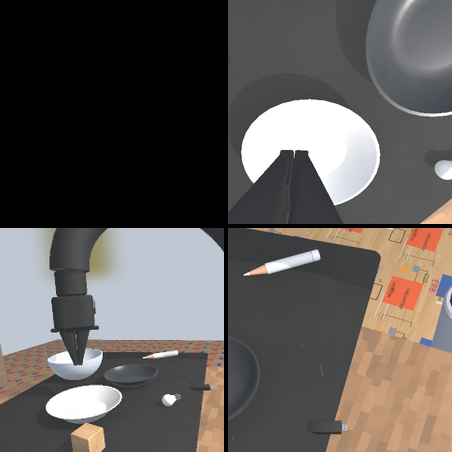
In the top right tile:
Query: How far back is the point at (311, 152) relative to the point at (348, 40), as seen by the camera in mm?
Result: 45
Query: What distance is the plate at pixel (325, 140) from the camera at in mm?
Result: 204
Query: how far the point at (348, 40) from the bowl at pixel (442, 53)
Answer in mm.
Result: 82
